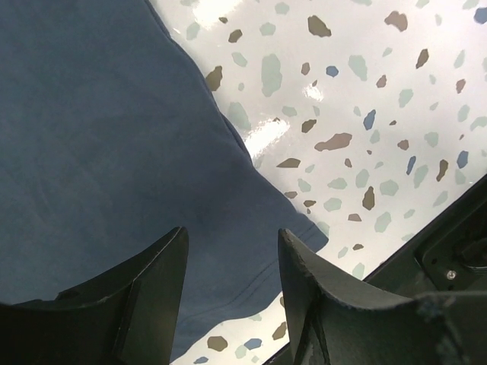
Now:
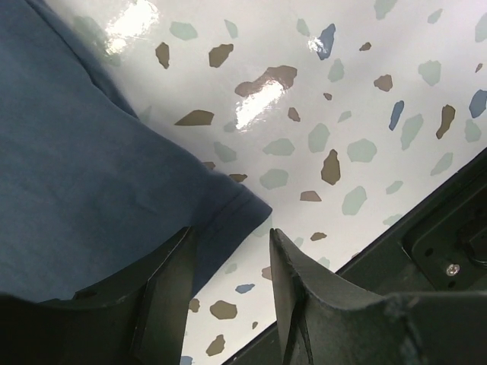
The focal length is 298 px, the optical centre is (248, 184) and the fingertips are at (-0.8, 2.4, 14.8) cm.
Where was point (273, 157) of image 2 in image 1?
[333, 190]
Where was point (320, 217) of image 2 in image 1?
[360, 233]
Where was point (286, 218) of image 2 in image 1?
[338, 233]
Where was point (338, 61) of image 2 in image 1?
[376, 131]
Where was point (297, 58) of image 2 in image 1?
[352, 129]
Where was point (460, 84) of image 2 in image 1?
[450, 146]
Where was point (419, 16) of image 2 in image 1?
[424, 106]
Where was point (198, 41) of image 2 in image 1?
[297, 117]
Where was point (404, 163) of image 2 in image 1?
[416, 197]
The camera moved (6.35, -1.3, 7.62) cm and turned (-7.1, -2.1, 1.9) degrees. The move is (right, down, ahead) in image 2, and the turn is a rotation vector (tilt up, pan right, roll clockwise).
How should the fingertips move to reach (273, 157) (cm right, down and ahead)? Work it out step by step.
In image 1: (333, 190)
Lens distortion: small
Corrected for the turn = (333, 190) rotated by (7.1, 2.1, -1.9) degrees = (345, 150)
Parallax in x = 345 - 273 = 72 px
Pixels from centre = 345 - 248 = 97 px
Depth = (focal length × move right - pixels from centre × move ahead) / parallax = (298 × 6.35 - 97 × 7.62) / 72 = (1892.3 - 739.14) / 72 = 1153.16 / 72 = 16.0 cm
Right of the camera = (x - centre x) × depth / focal length = (273 - 248) × 16.0 / 298 = 1.3 cm
Down from the camera = (y - centre y) × depth / focal length = (157 - 184) × 16.0 / 298 = -1.4 cm
Offset = (right, down, depth) - fingertips = (1.3, -1.4, 16.0) - (-0.8, 2.4, 14.8) = (2.1, -3.8, 1.2) cm
If I closed now, would that point be between the fingertips? no
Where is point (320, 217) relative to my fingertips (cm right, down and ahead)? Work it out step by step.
In image 1: (360, 233)
Lens distortion: small
Corrected for the turn = (360, 233) rotated by (7.1, 2.1, -1.9) degrees = (372, 192)
Parallax in x = 372 - 320 = 52 px
Pixels from centre = 372 - 248 = 124 px
Depth = (focal length × move right - pixels from centre × move ahead) / parallax = (298 × 6.35 - 124 × 7.62) / 52 = (1892.3 - 944.88) / 52 = 947.42 / 52 = 18.2 cm
Right of the camera = (x - centre x) × depth / focal length = (320 - 248) × 18.2 / 298 = 4.4 cm
Down from the camera = (y - centre y) × depth / focal length = (217 - 184) × 18.2 / 298 = 2.0 cm
Offset = (right, down, depth) - fingertips = (4.4, 2.0, 18.2) - (-0.8, 2.4, 14.8) = (5.2, -0.4, 3.4) cm
If I closed now, would that point be between the fingertips? no
